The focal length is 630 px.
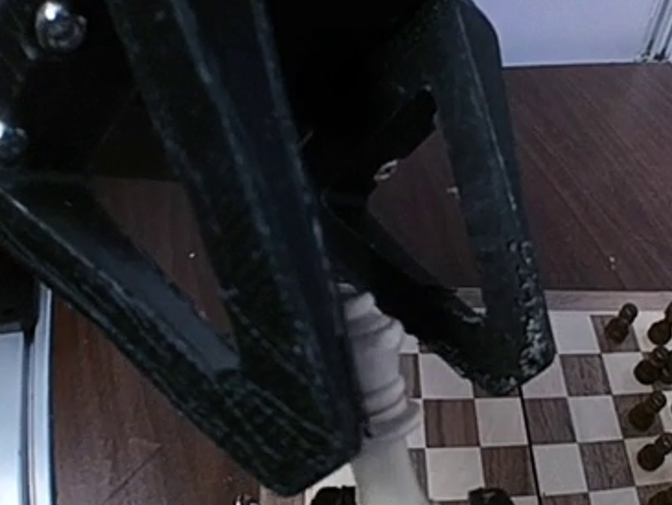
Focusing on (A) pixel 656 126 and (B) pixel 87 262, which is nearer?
(B) pixel 87 262

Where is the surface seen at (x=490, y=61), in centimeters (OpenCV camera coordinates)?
(3.1, -3.8, 11.8)

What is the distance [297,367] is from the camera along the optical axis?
63 mm

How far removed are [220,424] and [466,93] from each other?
7.6 centimetres

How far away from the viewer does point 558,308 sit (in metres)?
0.388

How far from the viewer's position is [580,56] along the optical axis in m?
0.728

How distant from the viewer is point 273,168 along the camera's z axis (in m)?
0.064

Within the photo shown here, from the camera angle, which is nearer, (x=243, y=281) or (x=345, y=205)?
(x=243, y=281)

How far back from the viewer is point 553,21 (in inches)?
26.54

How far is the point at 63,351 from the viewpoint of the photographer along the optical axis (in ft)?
1.227

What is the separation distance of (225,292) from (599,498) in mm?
310

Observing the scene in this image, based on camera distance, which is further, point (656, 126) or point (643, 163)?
point (656, 126)

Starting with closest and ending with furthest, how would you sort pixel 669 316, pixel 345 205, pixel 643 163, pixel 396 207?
pixel 345 205
pixel 669 316
pixel 396 207
pixel 643 163

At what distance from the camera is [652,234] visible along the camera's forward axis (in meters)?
0.478

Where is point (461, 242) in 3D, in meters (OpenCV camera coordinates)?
(0.093, -0.007, 0.460)

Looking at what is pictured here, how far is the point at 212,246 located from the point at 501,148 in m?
0.064

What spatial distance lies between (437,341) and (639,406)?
10.83 inches

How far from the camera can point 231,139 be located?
62mm

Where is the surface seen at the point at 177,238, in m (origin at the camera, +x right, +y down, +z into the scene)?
(-0.115, -0.009, 0.444)

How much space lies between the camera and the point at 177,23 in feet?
0.197

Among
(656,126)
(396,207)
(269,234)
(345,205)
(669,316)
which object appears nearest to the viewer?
(269,234)

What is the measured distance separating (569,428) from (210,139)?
0.326m

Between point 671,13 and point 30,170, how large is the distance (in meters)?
0.825
